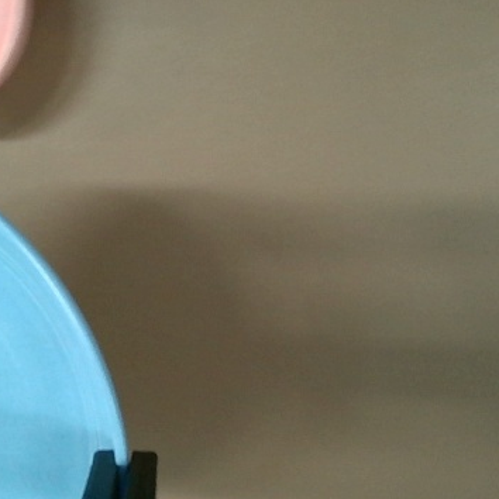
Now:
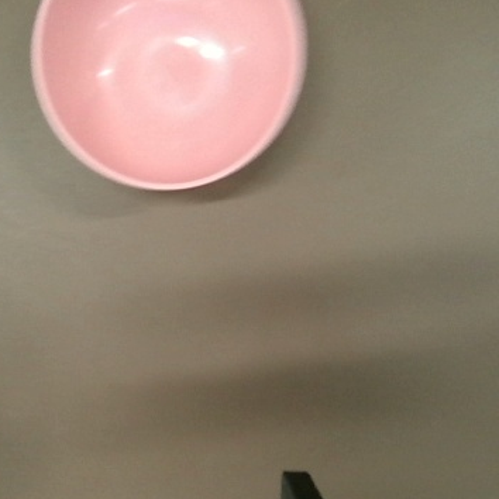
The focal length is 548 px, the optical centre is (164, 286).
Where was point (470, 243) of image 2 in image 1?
[224, 225]
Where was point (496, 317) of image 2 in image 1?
[240, 303]
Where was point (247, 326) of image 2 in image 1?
hidden
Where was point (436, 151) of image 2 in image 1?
[203, 125]
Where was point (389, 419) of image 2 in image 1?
[128, 376]
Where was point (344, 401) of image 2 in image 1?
hidden
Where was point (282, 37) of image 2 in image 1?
out of view
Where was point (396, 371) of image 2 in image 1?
[139, 334]
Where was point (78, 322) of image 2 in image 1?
out of view
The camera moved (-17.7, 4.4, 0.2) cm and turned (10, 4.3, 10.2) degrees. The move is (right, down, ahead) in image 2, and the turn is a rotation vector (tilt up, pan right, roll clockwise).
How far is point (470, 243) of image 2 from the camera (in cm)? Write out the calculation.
Same point in image 1: (224, 225)
Lens distortion: small
Corrected for the turn = (224, 225) rotated by (-10, -4.3, -10.2) degrees = (179, 315)
Parallax in x = 179 - 470 = -291 px
Pixels from centre = 179 - 164 = 15 px
Depth = (focal length · move right - pixels from centre · move ahead) / parallax = (548 · (-17.7) - 15 · 0.2) / (-291) = (-9699.6 - 3) / (-291) = -9702.6 / (-291) = 33.3 cm
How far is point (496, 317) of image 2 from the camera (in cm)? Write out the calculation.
Same point in image 1: (240, 303)
Lens distortion: small
Corrected for the turn = (240, 303) rotated by (-10, -4.3, -10.2) degrees = (210, 389)
Parallax in x = 210 - 496 = -286 px
Pixels from centre = 210 - 164 = 46 px
Depth = (focal length · move right - pixels from centre · move ahead) / parallax = (548 · (-17.7) - 46 · 0.2) / (-286) = (-9699.6 - 9.2) / (-286) = -9708.8 / (-286) = 33.9 cm
